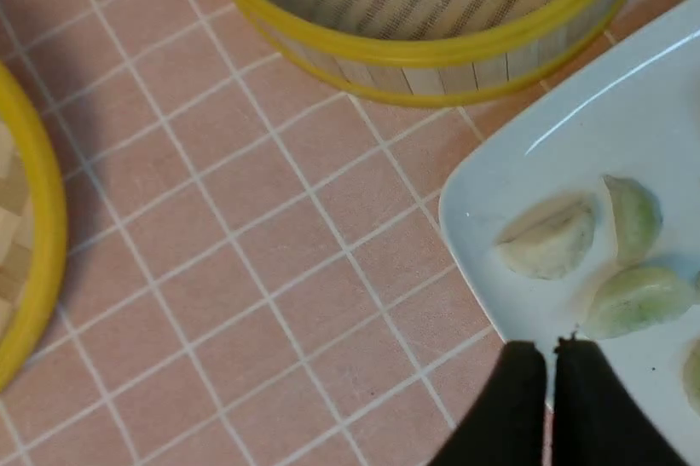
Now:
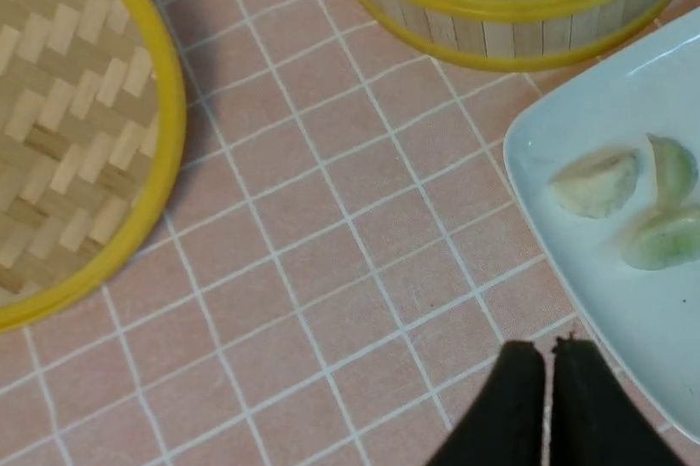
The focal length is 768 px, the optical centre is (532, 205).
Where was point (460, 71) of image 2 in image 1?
[384, 110]
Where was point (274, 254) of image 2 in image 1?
[187, 347]
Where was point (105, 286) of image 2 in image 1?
out of view
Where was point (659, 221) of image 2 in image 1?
[621, 287]
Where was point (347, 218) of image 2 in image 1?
[267, 298]
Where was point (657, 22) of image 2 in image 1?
[609, 36]
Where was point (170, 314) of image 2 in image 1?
[77, 426]
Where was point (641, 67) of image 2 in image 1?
[592, 95]
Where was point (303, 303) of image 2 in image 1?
[227, 403]
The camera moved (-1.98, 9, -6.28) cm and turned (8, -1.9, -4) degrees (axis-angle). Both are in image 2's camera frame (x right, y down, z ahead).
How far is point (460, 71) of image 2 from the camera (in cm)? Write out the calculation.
Match in image 1: (384, 110)
Lens distortion: small
With the camera's turn undone = (384, 110) rotated by (-8, 1.9, 4) degrees = (415, 209)
Shift in y = 209 - 71 = 138 px
Pixels from centre = 209 - 205 = 4 px
Depth = (focal length × move down - pixels from centre × move ahead) / shift = (768 × 9 - 4 × (-6.28)) / 138 = (6912 - (-25.12)) / 138 = 6937.12 / 138 = 50.3 cm
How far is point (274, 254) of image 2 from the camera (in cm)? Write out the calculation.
Match in image 1: (187, 347)
Lens distortion: small
With the camera's turn undone = (187, 347) rotated by (-8, 1.9, 4) degrees = (193, 434)
Shift in y = 434 - 254 = 180 px
Pixels from centre = 434 - 205 = 229 px
Depth = (focal length × move down - pixels from centre × move ahead) / shift = (768 × 9 - 229 × (-6.28)) / 180 = (6912 - (-1438.12)) / 180 = 8350.12 / 180 = 46.4 cm
